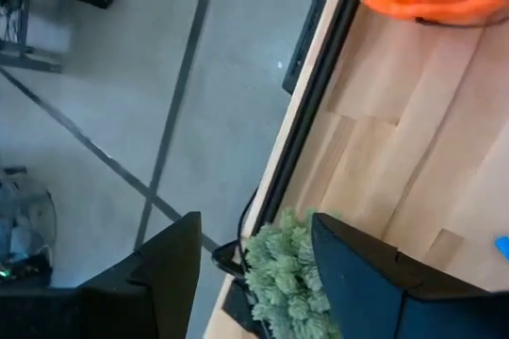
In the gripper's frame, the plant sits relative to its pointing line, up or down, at 14.1 cm down.
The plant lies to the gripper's right.
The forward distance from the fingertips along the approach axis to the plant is 14.8 cm.
